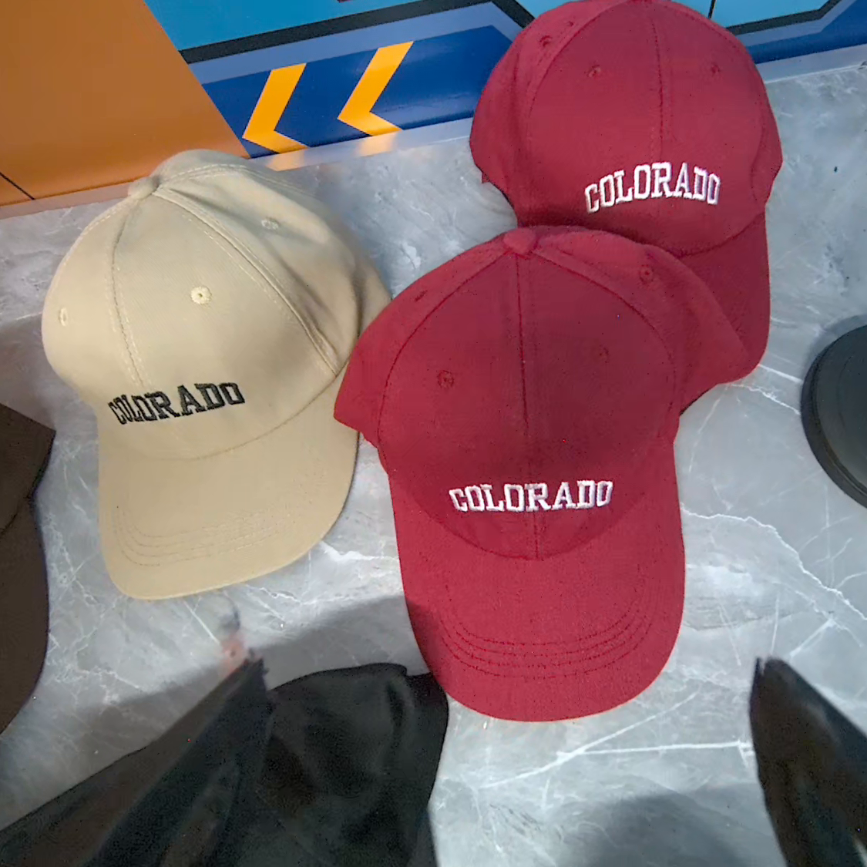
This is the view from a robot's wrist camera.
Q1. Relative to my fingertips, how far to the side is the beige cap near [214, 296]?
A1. 16 cm to the left

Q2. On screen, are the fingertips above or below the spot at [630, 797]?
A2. above

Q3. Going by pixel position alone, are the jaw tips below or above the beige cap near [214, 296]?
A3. below

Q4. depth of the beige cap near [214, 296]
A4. 28 cm

